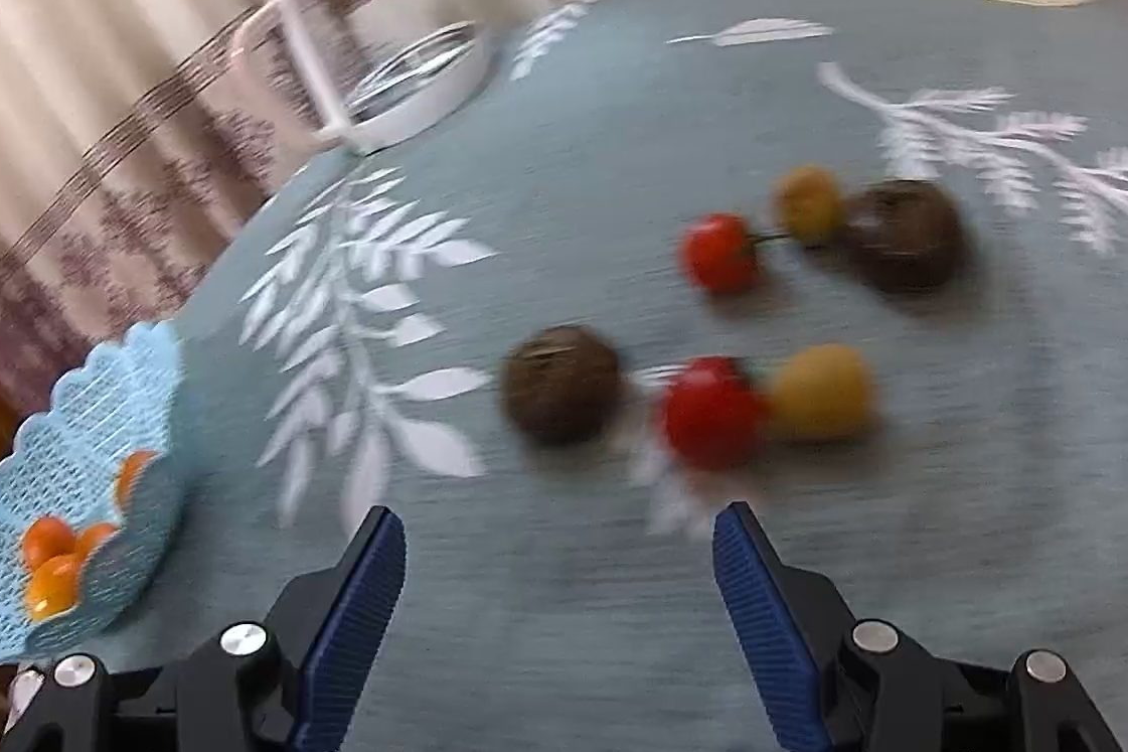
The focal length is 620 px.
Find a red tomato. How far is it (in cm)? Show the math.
Pixel: (712, 416)
Edge pixels: (682, 371), (741, 462)
Span in pixels = sqrt((741 - 682)^2 + (462 - 371)^2) = 108 px
True span ≈ 2.8 cm
Depth = focal length * true span / span in pixels = 620 * 2.8 / 108 = 16.1 cm
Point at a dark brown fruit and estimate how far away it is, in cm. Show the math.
Pixel: (561, 376)
Edge pixels: (501, 385), (620, 385)
Span in pixels = 620 - 501 = 119 px
True span ≈ 3.7 cm
Depth = focal length * true span / span in pixels = 620 * 3.7 / 119 = 19.3 cm
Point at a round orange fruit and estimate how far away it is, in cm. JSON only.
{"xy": [47, 539], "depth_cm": 24.0}
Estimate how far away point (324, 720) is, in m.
0.066
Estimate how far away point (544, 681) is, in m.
0.138
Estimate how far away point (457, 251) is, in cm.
29.8
